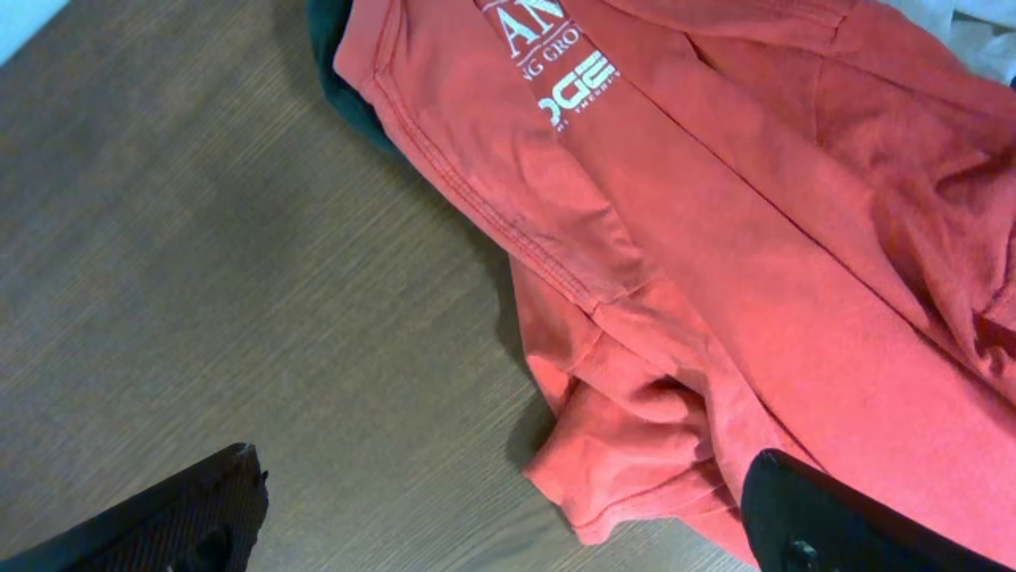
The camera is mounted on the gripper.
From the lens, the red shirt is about 247 millimetres away.
